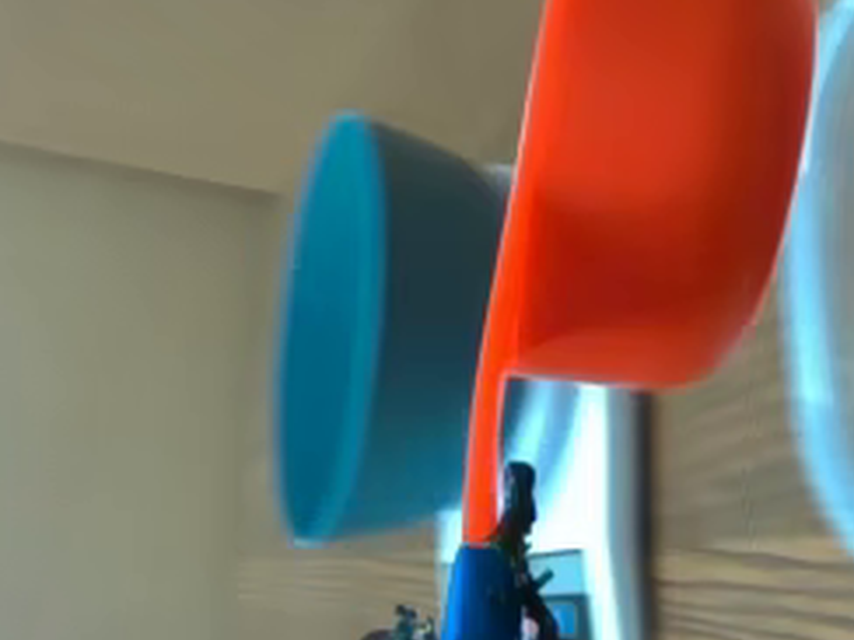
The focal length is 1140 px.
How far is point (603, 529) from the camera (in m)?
0.383
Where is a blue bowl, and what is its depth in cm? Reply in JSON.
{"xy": [397, 225], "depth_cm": 37.7}
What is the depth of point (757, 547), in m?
0.334
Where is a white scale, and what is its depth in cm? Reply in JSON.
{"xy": [575, 421], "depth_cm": 40.5}
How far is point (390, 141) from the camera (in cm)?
40.2
